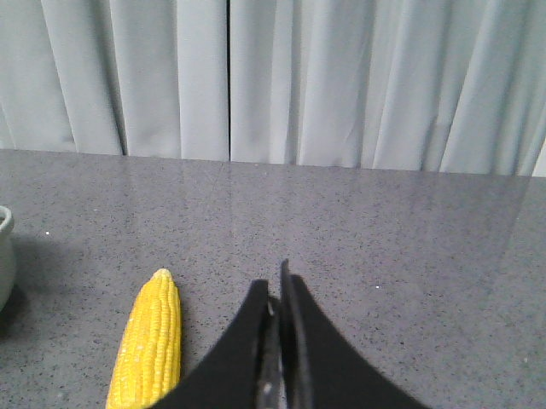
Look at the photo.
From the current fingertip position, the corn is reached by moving 9.7 centimetres left, 16.6 centimetres down and 15.4 centimetres forward.
